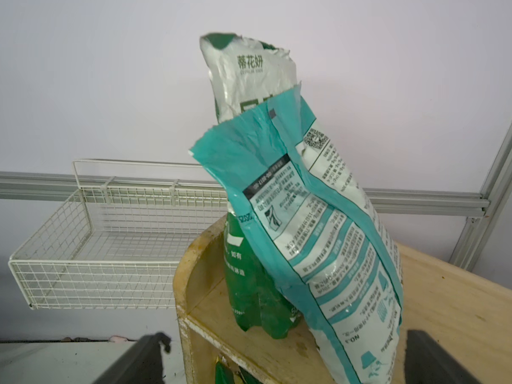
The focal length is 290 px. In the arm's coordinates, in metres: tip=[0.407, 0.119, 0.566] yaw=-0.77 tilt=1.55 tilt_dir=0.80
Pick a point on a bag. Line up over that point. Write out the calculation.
Bag: pixel (326, 251)
Going straight down, the gripper lands: below the image
Gap right in the image: about 0.025 m
Gap up in the image: about 0.068 m
Image right, in the arm's axes = (cos(yaw), sin(yaw)) = (cos(-0.77), sin(-0.77)) = (0.718, -0.696)
Image up, in the arm's axes = (-sin(yaw), cos(yaw)) = (0.696, 0.718)
Move = gap right * image right + gap up * image up = 0.025 * (0.718, -0.696) + 0.068 * (0.696, 0.718) = (0.065, 0.031) m
New position = tip + move = (0.407, 0.119) + (0.065, 0.031) = (0.472, 0.150) m
Length of the move = sqrt(0.065^2 + 0.031^2) = 0.072 m
Already lined up (within 0.02 m)? 0.072 >= 0.02, so no
